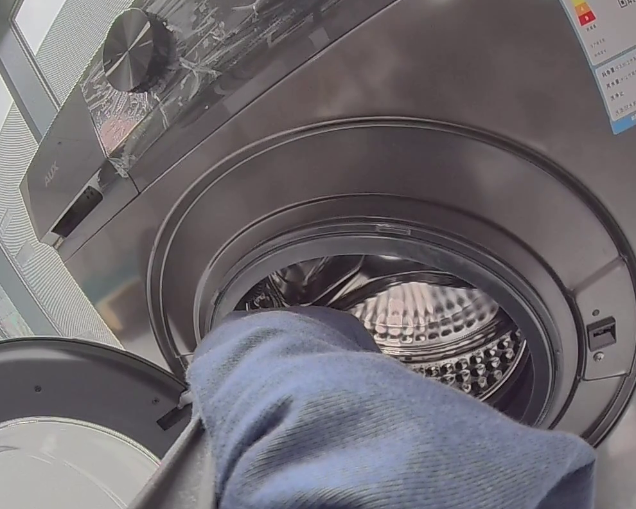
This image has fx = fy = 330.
Q: How far is the point at 169,317 located from the point at 430,13, in cm? A rough figure will do.
A: 34 cm.
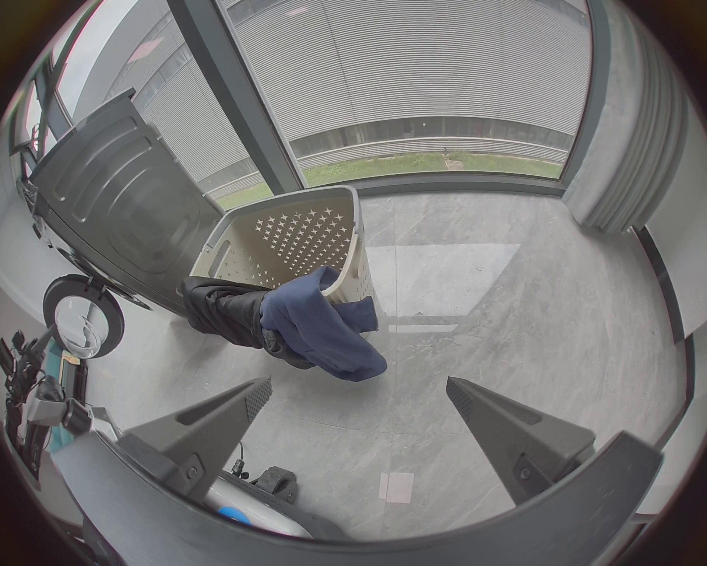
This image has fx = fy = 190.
Q: How far is the point at 407,371 located from the point at 413,271, in cm? A rough figure will do.
A: 32 cm.
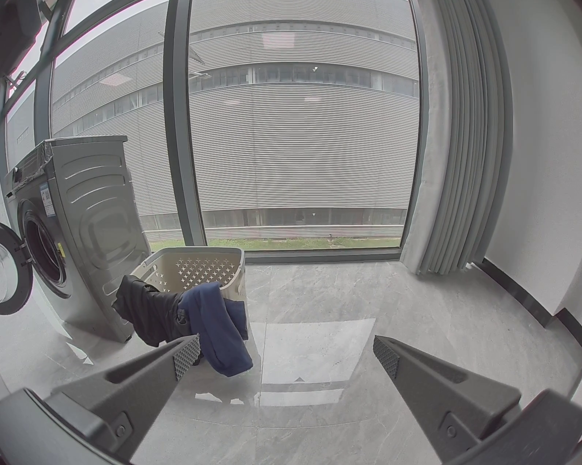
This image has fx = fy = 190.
Q: How far is the point at 206,130 located from the point at 217,393, in cm? A rough figure will do.
A: 126 cm.
